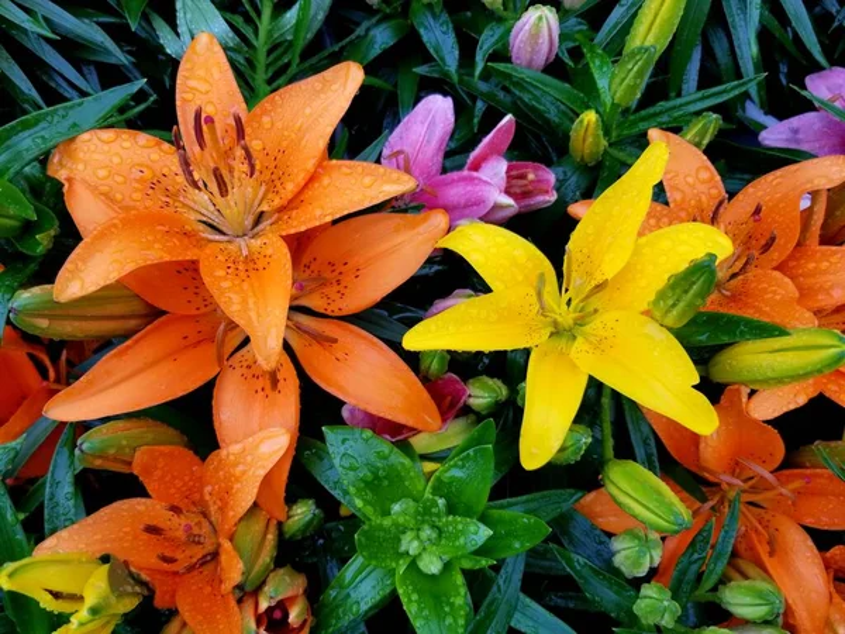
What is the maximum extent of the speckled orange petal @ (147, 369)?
9.0 cm

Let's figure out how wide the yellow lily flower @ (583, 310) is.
14.6 cm

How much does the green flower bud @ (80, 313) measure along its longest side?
6.6 cm

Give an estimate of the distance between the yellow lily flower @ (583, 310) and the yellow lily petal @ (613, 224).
4.3 cm

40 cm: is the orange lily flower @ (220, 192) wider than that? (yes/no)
No

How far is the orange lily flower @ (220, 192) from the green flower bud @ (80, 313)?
8.0 cm

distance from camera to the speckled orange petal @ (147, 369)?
60.2 cm

